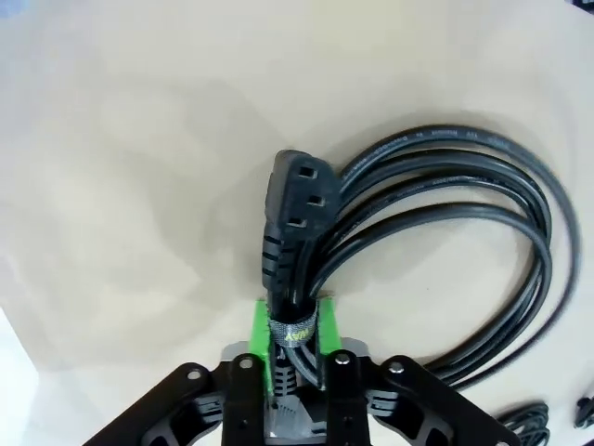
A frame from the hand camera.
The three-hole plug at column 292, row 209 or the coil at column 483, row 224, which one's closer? The three-hole plug
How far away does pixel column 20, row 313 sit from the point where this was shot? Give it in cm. 15.3 centimetres
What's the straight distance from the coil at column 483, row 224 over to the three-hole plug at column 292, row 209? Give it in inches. 3.7 inches
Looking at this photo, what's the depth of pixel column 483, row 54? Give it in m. 0.105 metres
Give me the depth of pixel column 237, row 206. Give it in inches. 5.1 inches
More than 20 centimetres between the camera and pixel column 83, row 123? No
